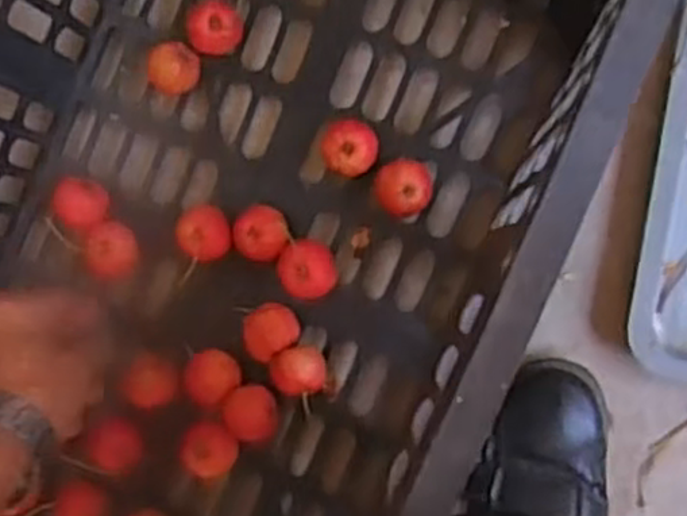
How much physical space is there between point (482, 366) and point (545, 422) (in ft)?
0.804

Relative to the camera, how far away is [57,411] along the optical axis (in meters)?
0.445

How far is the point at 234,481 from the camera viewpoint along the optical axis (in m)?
0.608

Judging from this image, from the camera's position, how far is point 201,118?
617 millimetres

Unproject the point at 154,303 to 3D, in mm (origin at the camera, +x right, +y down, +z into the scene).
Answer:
(-121, 29, 616)

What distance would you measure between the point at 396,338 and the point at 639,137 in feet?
0.618

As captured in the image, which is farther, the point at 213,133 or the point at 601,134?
the point at 213,133

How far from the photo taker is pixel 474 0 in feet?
1.909

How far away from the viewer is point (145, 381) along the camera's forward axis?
1.919 feet

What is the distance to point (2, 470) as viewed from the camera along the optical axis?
39.3 centimetres

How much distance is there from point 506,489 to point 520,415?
0.144 ft

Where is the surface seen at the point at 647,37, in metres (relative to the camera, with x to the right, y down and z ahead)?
(0.104, -0.075, 0.336)

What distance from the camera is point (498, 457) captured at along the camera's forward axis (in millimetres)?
568

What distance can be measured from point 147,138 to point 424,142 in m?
0.177

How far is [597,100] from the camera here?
1.100 ft

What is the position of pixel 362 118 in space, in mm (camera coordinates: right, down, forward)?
(12, -87, 606)

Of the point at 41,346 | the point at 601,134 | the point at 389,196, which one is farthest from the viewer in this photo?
the point at 389,196

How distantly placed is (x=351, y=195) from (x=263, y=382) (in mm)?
129

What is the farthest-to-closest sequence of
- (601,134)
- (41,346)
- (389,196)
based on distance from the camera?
(389,196), (41,346), (601,134)

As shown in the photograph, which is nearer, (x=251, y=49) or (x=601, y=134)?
(x=601, y=134)

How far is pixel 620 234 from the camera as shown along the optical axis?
23.05 inches

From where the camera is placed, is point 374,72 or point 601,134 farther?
point 374,72

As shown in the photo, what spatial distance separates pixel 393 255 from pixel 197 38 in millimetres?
179
